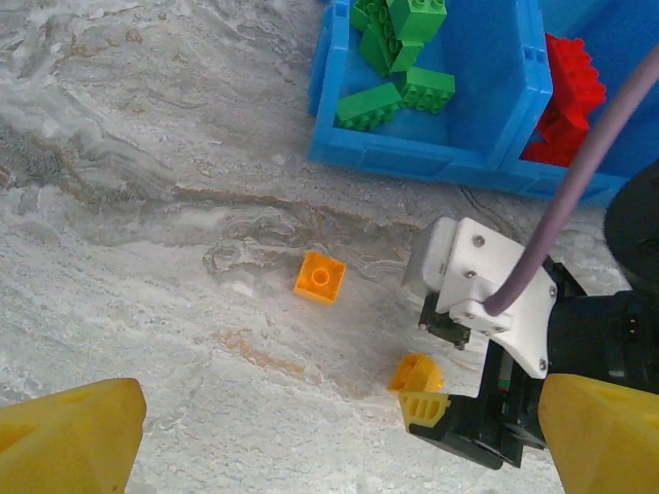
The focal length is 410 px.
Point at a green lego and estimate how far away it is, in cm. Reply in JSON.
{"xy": [369, 108], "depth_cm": 34.0}
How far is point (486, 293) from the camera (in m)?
0.176
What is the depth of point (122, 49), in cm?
34.3
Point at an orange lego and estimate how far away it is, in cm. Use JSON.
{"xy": [321, 273], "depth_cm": 30.7}
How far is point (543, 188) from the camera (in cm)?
35.7
